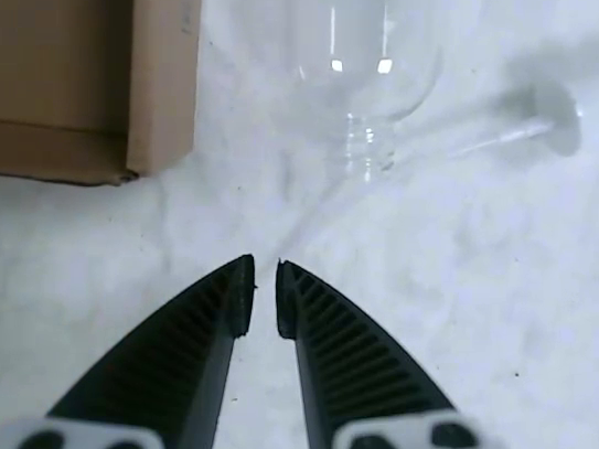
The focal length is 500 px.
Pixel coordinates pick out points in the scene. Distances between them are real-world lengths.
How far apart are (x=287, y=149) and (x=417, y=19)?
0.189ft

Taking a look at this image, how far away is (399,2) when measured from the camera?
0.155 metres

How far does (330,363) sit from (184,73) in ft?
0.294

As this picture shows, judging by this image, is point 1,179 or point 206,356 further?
point 1,179

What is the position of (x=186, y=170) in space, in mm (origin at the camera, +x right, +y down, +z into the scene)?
(-38, -18, 169)

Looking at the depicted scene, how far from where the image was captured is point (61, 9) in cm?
15.6

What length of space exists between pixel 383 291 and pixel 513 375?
60 millimetres

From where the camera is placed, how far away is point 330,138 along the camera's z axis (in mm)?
166

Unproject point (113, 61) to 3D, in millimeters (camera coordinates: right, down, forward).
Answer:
(-60, -52, 159)

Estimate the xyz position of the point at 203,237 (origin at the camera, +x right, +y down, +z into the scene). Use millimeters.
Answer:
(-34, 5, 174)

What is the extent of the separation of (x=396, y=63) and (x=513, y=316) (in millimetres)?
100

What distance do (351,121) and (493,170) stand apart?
5.2 cm

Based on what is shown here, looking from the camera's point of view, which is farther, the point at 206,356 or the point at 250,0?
the point at 250,0

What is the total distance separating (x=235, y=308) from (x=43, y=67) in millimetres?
103

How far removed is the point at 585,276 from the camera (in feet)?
0.591

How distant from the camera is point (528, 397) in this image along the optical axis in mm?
190

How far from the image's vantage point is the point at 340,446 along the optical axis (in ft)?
0.251

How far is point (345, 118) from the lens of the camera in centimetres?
16.4

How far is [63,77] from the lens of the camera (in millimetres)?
159

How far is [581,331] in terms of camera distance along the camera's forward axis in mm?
185
